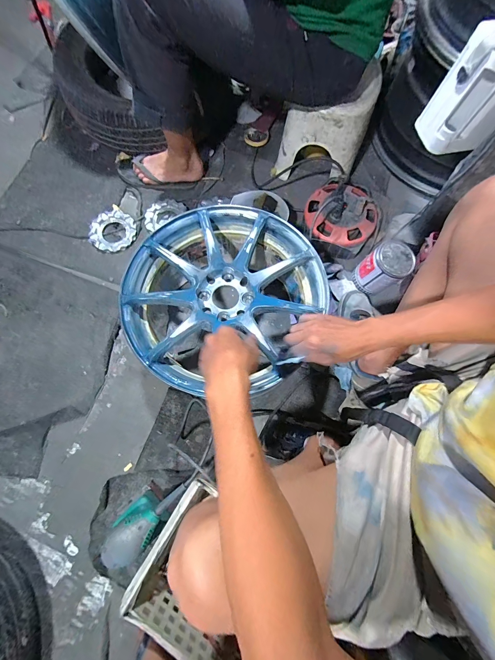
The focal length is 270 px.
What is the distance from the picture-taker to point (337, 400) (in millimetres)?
702

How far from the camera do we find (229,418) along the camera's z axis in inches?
10.83

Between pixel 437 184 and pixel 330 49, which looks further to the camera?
pixel 437 184

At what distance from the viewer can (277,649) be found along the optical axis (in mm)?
187

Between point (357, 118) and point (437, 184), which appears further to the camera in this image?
point (437, 184)

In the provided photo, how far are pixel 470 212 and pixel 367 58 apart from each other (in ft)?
1.38

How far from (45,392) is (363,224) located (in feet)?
3.15

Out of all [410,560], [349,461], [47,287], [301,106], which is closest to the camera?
[410,560]

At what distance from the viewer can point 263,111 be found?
919 millimetres

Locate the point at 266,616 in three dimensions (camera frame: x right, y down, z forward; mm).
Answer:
(14, 211, 199)

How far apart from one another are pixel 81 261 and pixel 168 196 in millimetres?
331

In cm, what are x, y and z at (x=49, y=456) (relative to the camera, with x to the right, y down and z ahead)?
(-48.9, 31.2, 66.8)

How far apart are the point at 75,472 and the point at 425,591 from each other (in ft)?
2.35

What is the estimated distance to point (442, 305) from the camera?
1.211ft

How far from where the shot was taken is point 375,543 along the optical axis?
0.992ft

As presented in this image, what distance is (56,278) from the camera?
79.4 cm

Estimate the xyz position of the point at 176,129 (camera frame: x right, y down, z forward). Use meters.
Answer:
(-0.182, -0.516, 0.696)

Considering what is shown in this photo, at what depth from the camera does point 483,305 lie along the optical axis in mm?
339

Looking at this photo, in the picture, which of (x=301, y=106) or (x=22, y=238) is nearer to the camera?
(x=301, y=106)

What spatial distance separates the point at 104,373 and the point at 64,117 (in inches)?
36.74

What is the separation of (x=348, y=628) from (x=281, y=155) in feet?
3.35

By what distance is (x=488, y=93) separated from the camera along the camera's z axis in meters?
0.46

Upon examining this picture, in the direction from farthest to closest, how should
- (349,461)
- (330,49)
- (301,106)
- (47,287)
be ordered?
1. (47,287)
2. (301,106)
3. (330,49)
4. (349,461)
